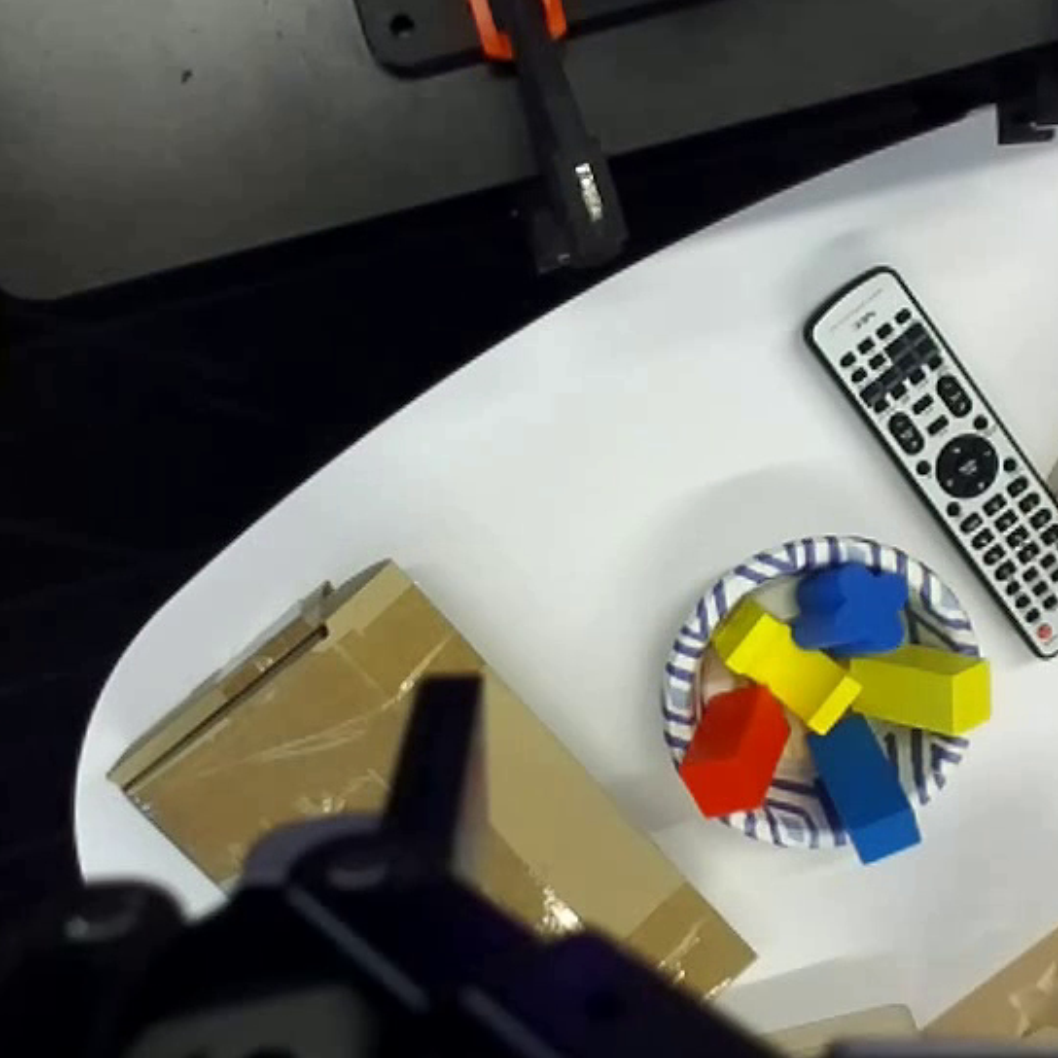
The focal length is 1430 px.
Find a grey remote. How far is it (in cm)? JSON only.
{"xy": [874, 337], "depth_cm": 63.8}
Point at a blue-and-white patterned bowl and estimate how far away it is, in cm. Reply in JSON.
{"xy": [796, 823], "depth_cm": 67.7}
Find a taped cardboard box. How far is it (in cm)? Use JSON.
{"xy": [269, 755], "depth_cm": 61.3}
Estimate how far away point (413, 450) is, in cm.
64.7
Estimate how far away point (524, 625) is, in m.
0.67
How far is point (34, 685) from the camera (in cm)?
143.6
